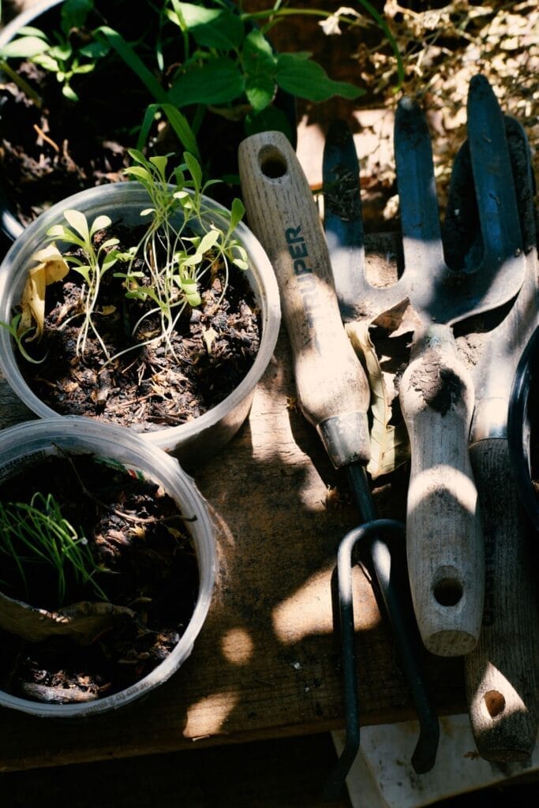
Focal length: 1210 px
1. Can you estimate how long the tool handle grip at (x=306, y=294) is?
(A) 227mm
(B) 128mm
(B) 128mm
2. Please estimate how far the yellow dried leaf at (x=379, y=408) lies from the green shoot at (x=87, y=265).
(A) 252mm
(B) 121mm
(B) 121mm
